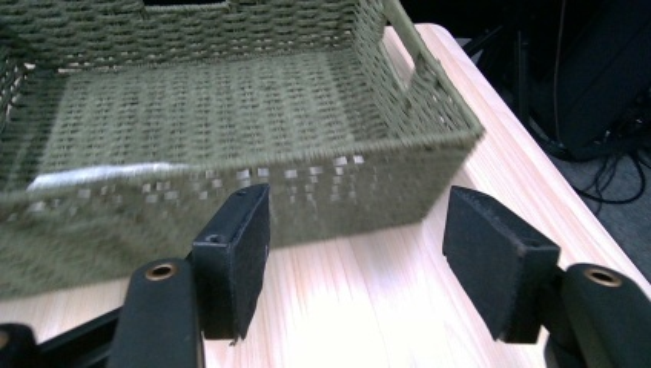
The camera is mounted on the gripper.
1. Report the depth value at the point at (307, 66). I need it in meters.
Estimated at 0.412 m.
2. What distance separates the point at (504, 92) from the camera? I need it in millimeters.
That's 1383 mm.
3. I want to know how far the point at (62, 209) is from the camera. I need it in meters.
That's 0.170 m.
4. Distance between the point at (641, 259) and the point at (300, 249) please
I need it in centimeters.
About 130.7 cm apart.
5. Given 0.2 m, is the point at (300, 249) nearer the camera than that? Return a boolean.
False
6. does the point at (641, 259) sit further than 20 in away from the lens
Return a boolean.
True
